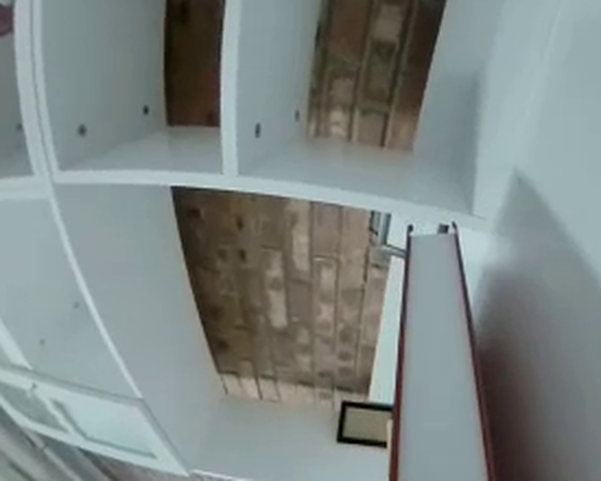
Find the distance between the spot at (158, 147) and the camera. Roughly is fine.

19 in

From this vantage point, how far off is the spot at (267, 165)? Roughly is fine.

15 in

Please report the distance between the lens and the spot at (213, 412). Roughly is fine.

35 in

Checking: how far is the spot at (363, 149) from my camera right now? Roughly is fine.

20 in

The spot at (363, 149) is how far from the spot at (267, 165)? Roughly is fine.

7 in

